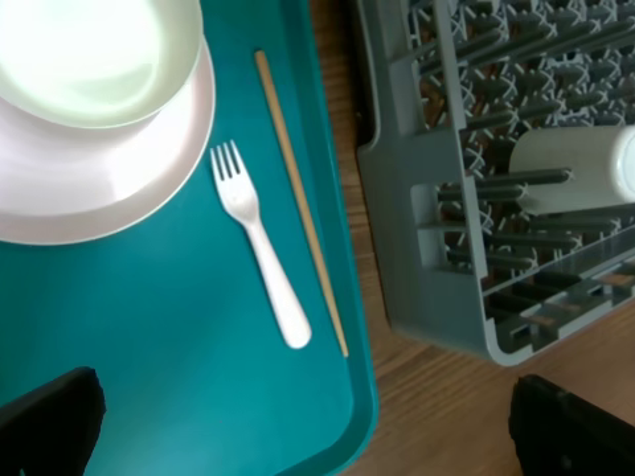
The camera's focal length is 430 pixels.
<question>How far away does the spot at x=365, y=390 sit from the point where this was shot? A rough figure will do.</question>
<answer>Roughly 352 millimetres.</answer>
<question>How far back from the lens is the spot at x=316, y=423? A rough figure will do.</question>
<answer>344 millimetres, roughly.</answer>
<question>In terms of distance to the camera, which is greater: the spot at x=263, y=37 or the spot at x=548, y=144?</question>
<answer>The spot at x=548, y=144.</answer>
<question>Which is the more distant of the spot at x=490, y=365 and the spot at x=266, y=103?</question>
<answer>The spot at x=490, y=365 lies farther out.</answer>
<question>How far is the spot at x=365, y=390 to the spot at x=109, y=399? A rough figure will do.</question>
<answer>It's about 192 millimetres.</answer>
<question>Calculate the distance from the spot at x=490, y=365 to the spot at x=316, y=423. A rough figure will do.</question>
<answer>The distance is about 198 millimetres.</answer>
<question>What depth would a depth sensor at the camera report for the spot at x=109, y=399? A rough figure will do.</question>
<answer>About 274 millimetres.</answer>
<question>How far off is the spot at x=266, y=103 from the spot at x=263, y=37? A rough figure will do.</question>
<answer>Looks like 46 millimetres.</answer>
